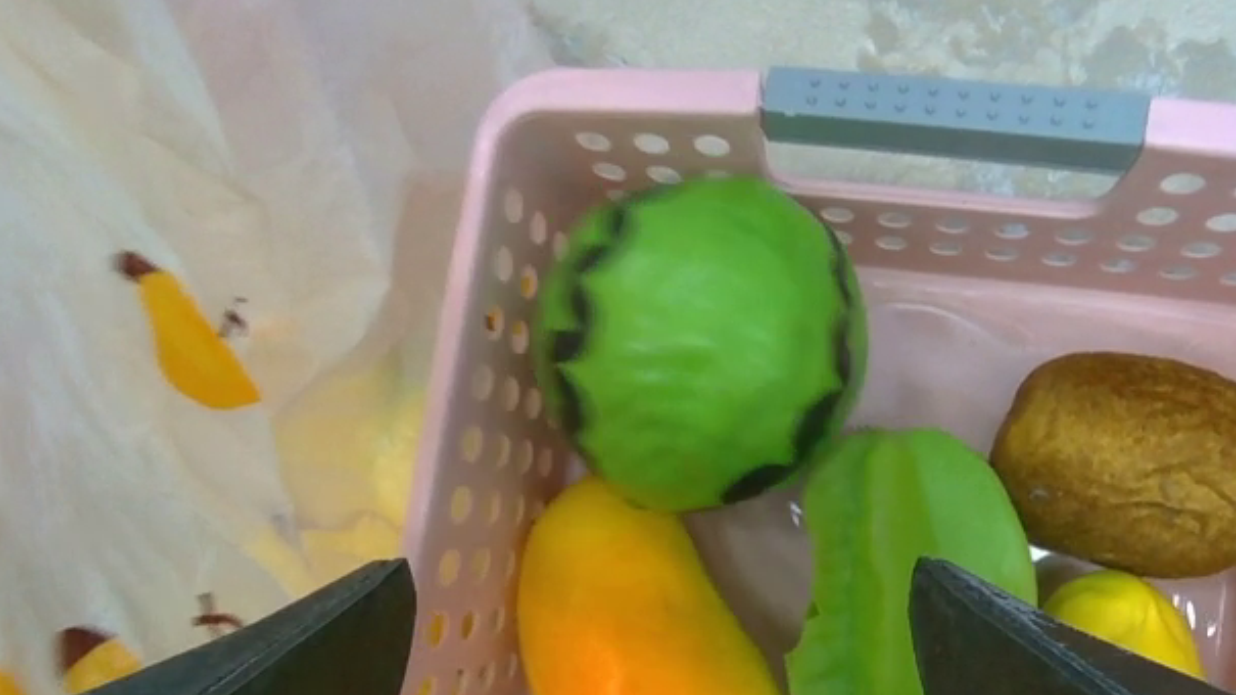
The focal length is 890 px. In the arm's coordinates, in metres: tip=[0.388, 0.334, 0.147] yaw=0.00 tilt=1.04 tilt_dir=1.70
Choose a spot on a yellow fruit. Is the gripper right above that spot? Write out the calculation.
Yellow fruit: at (648, 675)
Spot straight below the gripper: (745, 602)
Gap right in the picture: about -0.018 m
Gap up in the picture: about -0.018 m
Picture right, in the arm's axes = (cos(yaw), sin(yaw)) = (cos(0.00), sin(0.00)) = (1.000, 0.000)
Picture up, in the arm's axes = (-sin(yaw), cos(yaw)) = (0.000, 1.000)
Move = gap right * picture right + gap up * picture up = -0.018 * (1.000, 0.000) + (-0.018) * (0.000, 1.000) = (-0.018, -0.018) m
Target = tip + move = (0.388, 0.334) + (-0.018, -0.018) = (0.370, 0.316) m
Length of the move = sqrt((-0.018)^2 + (-0.018)^2) = 0.025 m
Lined up (within 0.02 m)? 0.025 >= 0.02, so no
